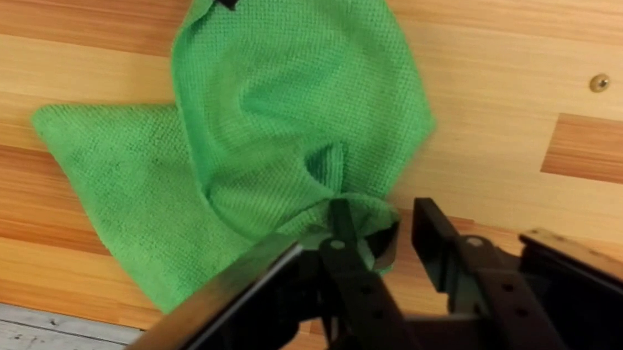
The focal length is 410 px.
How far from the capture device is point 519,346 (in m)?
0.074

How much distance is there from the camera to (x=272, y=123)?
180 millimetres

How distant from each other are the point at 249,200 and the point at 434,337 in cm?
11.0

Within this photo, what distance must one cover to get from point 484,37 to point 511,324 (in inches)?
4.81

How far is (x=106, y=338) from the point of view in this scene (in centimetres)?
23.4

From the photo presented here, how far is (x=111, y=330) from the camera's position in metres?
0.238

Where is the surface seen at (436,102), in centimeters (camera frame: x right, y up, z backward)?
(5.4, 3.1, -17.4)

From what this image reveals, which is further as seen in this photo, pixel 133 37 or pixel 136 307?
pixel 136 307

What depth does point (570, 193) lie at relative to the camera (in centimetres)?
17.8

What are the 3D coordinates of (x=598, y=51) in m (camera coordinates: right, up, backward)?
(0.114, 0.049, -0.160)

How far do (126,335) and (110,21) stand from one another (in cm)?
17.1

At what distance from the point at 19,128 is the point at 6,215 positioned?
5.4 centimetres

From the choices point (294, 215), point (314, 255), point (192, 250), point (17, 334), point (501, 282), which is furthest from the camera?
point (17, 334)

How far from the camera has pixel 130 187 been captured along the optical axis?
20.2cm

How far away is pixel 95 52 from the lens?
18.9 centimetres

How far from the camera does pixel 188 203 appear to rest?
0.203m

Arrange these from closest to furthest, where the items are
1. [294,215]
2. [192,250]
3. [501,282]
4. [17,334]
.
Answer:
1. [501,282]
2. [294,215]
3. [192,250]
4. [17,334]

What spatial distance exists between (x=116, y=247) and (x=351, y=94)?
14.1 centimetres

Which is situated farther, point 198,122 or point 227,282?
point 198,122

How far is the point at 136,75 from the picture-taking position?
0.622ft

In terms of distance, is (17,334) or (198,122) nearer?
(198,122)

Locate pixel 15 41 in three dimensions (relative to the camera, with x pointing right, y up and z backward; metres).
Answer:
(-0.139, 0.063, -0.194)

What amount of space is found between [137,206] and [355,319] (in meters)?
0.155
